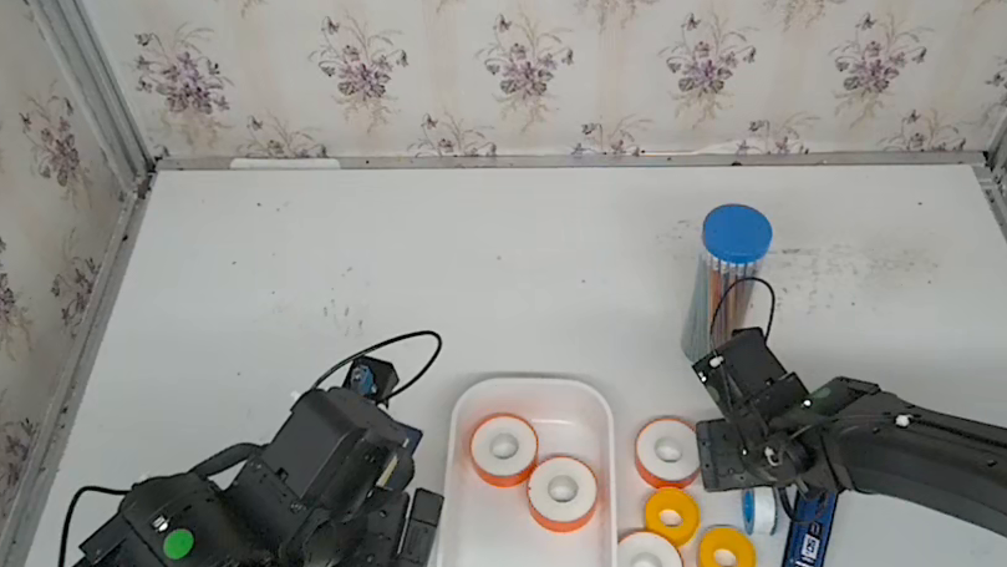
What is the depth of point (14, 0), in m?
1.004
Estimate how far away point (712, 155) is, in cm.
128.4
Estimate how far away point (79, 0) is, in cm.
106.0
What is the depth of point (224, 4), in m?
1.085
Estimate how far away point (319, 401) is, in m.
0.527
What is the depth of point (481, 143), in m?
1.257
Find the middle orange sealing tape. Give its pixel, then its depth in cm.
(504, 447), 95.0 cm
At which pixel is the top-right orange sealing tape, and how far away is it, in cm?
(562, 491), 92.6 cm
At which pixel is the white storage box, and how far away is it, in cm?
(528, 497), 90.1 cm
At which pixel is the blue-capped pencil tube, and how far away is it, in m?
(736, 237), 0.904 m
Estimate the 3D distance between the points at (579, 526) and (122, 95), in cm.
79.4
